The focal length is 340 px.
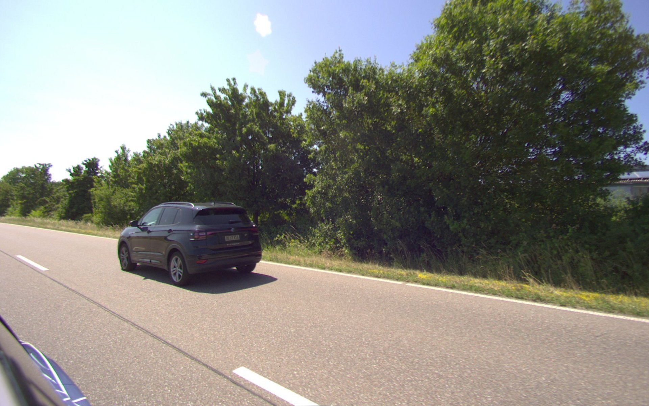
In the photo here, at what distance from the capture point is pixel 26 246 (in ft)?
46.0

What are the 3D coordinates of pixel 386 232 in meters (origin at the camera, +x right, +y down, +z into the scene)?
(1.99, 0.87, 9.93)

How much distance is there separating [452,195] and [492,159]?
84.0 inches

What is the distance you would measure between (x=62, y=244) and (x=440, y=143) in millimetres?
15852

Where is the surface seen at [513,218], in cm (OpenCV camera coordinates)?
(477, 39, 827)

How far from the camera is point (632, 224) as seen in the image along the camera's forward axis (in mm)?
7046

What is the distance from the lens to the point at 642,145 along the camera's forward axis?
8.48 meters

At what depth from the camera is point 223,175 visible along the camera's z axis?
1477 centimetres

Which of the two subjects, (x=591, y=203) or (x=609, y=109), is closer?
(x=609, y=109)

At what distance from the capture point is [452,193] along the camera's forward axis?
8978 millimetres

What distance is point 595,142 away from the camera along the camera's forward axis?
7027mm

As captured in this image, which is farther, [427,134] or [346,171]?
[346,171]

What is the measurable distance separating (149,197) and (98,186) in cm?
1246

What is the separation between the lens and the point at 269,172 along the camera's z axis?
14805 millimetres

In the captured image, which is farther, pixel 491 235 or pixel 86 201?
pixel 86 201

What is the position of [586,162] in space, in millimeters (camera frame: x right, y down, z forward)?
(5895, -853, 7443)

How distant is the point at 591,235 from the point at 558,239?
3.19 feet

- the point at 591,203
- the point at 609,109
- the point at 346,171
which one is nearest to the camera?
the point at 609,109

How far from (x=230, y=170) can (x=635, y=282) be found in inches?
526

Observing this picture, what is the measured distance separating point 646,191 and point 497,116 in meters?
3.63

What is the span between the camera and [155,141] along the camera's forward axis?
78.1 feet

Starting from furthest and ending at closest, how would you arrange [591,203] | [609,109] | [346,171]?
[346,171]
[591,203]
[609,109]

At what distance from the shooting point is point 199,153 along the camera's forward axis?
15025 millimetres
